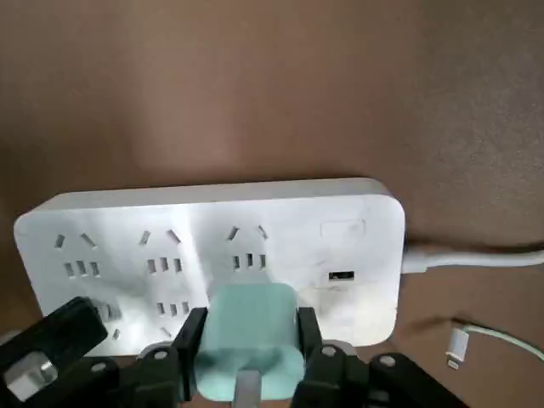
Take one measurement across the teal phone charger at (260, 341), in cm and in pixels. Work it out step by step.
Physical size ≈ 3.7 cm
Edges: (200, 343), (297, 340)
Apparent size = sqrt((297 - 200)^2 + (343 - 340)^2) = 97 px
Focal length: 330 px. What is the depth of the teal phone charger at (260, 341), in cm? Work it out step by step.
Depth = focal length * physical size / apparent size = 330 * 3.7 / 97 = 12.6 cm
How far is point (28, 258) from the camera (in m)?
0.155
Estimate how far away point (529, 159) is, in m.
0.170
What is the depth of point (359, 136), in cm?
16.4
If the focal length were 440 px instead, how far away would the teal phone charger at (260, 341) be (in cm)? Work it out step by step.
Depth = focal length * physical size / apparent size = 440 * 3.7 / 97 = 16.8 cm
